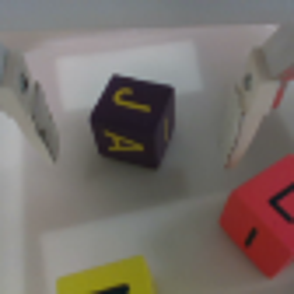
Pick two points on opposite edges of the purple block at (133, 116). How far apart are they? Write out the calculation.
True size ≈ 4.2 cm
Opposite edges: (125, 159), (141, 80)
Size in pixels = √((141 - 125)² + (159 - 80)²) = 81 px
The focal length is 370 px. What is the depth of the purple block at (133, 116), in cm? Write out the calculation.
Distance from the camera = focal length · true size / size in pixels = 370 · 4.2 / 81 = 19.2 cm
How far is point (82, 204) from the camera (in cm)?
19.5
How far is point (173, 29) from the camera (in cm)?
27.2
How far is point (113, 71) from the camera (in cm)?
24.8
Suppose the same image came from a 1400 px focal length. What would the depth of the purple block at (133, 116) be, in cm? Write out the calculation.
Distance from the camera = focal length · true size / size in pixels = 1400 · 4.2 / 81 = 72.6 cm
